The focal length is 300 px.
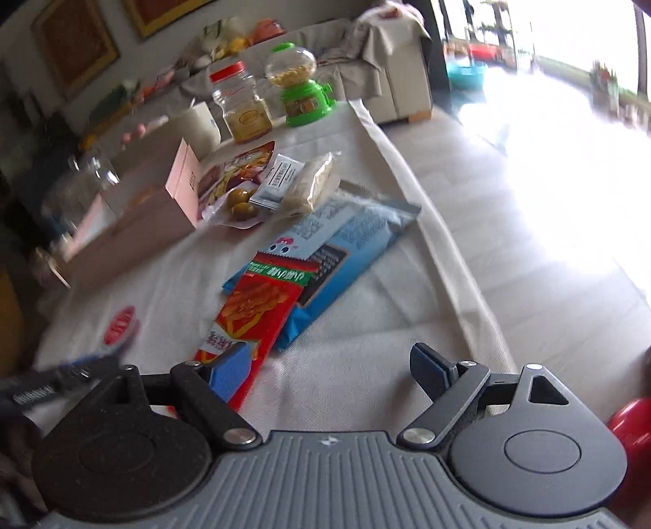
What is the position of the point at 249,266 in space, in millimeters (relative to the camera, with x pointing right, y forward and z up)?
(-63, 236, 8)

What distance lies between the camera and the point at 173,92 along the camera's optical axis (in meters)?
1.704

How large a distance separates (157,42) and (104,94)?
650 mm

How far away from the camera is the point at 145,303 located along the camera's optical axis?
0.913ft

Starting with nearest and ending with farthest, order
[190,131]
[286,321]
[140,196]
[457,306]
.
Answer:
[457,306] → [286,321] → [140,196] → [190,131]

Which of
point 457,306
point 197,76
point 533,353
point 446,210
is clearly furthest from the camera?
point 197,76

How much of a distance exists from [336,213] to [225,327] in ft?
0.410

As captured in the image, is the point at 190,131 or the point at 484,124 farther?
the point at 484,124

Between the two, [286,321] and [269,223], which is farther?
[269,223]

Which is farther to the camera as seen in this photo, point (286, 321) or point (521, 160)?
point (521, 160)

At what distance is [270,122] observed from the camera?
0.502m

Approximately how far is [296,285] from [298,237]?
0.163ft

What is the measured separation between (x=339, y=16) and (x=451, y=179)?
1.635 metres

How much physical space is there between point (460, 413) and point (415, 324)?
0.375 feet

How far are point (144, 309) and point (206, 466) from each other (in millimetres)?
283

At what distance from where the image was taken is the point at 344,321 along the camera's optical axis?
0.636 feet

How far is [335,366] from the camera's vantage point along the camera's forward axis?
0.174 meters

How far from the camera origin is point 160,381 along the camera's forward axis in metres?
0.078

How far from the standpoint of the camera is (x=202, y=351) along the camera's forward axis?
198 millimetres

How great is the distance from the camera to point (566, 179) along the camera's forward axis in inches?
37.20

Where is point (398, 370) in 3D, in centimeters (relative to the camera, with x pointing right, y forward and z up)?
(3.9, 16.1, -5.2)

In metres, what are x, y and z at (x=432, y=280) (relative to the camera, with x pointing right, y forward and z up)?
(0.068, 0.190, -0.003)

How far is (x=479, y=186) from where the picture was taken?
1059 mm
